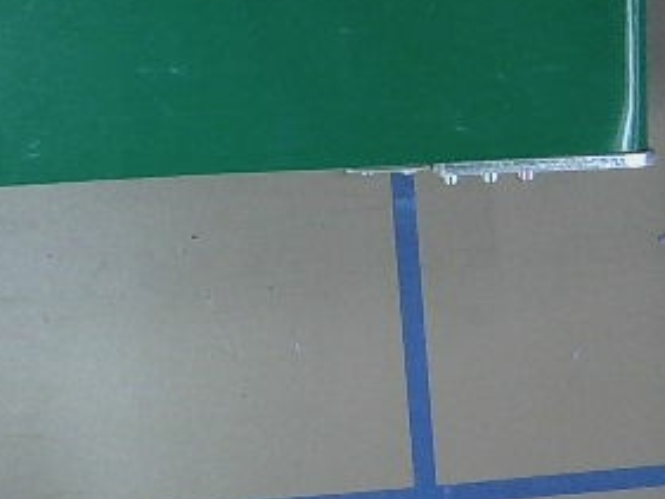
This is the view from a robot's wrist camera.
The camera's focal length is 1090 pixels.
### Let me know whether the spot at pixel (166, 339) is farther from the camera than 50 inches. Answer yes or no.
no

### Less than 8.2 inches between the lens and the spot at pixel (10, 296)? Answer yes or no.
no

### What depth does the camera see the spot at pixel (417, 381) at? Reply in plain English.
Judging by eye, the spot at pixel (417, 381) is 19.9 inches from the camera.

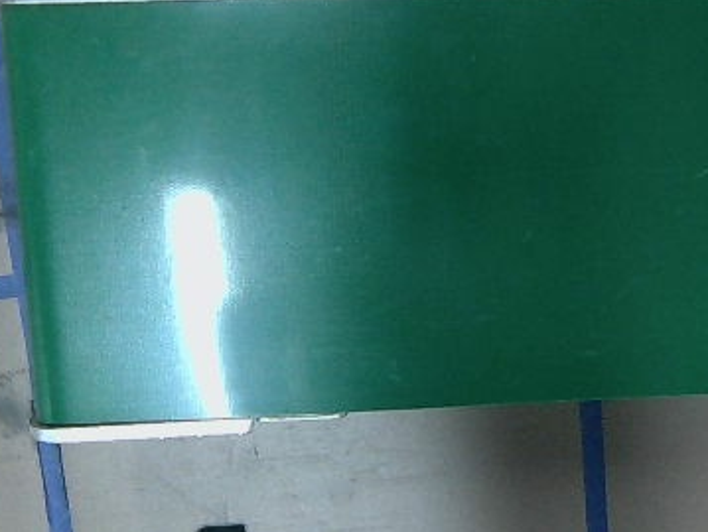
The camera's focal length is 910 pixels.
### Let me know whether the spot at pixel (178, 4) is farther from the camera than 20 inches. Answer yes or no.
no

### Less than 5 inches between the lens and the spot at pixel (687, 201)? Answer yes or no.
no

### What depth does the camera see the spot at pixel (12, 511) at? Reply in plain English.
Judging by eye, the spot at pixel (12, 511) is 17.0 inches from the camera.

